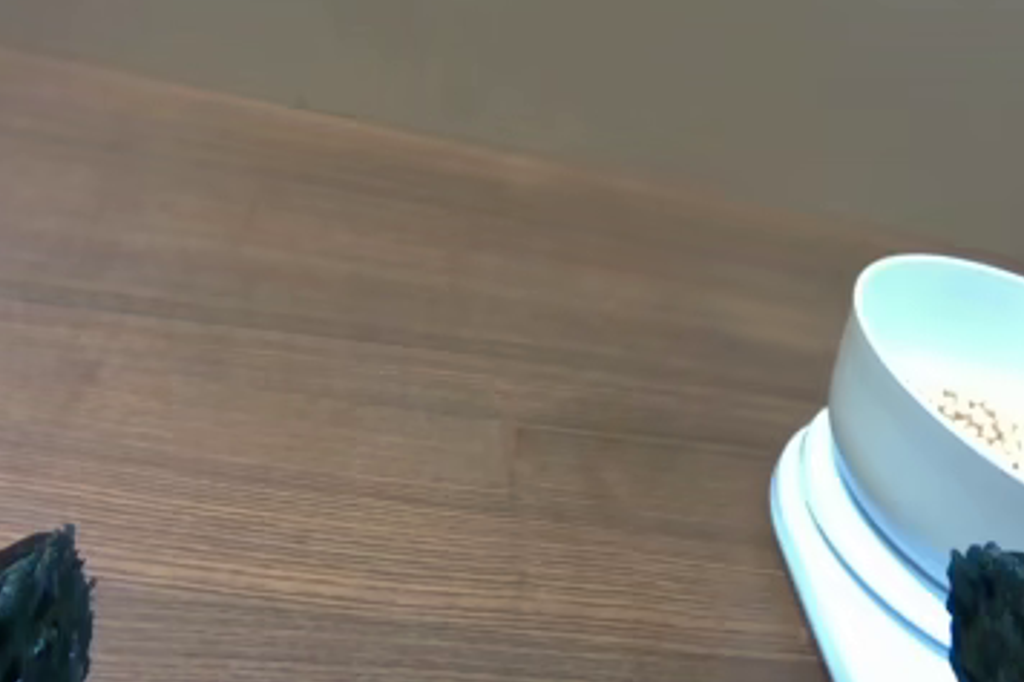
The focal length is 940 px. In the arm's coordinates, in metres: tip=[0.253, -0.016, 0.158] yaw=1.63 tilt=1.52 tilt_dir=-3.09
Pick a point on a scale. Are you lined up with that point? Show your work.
Scale: at (870, 599)
Where the gripper would land if it went straight down: below the picture
Offset right in the picture: about 0.155 m
Offset up in the picture: about 0.156 m
Picture right, in the arm's axes = (cos(yaw), sin(yaw)) = (cos(1.63), sin(1.63)) = (-0.059, 0.998)
Picture up, in the arm's axes = (-sin(yaw), cos(yaw)) = (-0.998, -0.059)
Move = offset right * picture right + offset up * picture up = 0.155 * (-0.059, 0.998) + 0.156 * (-0.998, -0.059) = (-0.165, 0.145) m
Target = tip + move = (0.253, -0.016) + (-0.165, 0.145) = (0.088, 0.129) m
Length of the move = sqrt((-0.165)^2 + 0.145^2) = 0.220 m
Lined up (within 0.02 m)? 0.220 >= 0.02, so no
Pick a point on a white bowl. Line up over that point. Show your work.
White bowl: at (965, 329)
Where the gripper would land if it went straight down: below the picture
Offset right in the picture: about 0.212 m
Offset up in the picture: about 0.271 m
Picture right, in the arm's axes = (cos(yaw), sin(yaw)) = (cos(1.63), sin(1.63)) = (-0.059, 0.998)
Picture up, in the arm's axes = (-sin(yaw), cos(yaw)) = (-0.998, -0.059)
Move = offset right * picture right + offset up * picture up = 0.212 * (-0.059, 0.998) + 0.271 * (-0.998, -0.059) = (-0.283, 0.196) m
Target = tip + move = (0.253, -0.016) + (-0.283, 0.196) = (-0.030, 0.180) m
Length of the move = sqrt((-0.283)^2 + 0.196^2) = 0.344 m
Lined up to begin with (within 0.02 m)? 0.344 >= 0.02, so no
